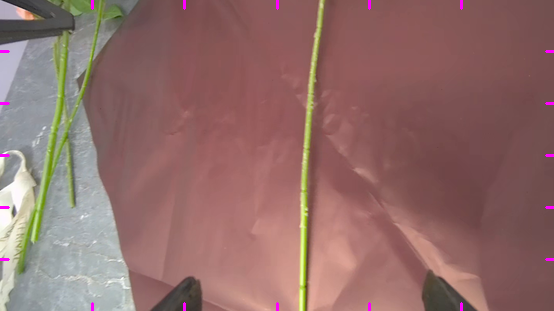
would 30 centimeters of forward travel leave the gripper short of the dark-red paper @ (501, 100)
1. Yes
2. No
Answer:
2
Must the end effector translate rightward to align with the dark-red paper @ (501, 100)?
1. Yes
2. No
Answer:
1
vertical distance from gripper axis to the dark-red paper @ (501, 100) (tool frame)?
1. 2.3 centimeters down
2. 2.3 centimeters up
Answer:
2
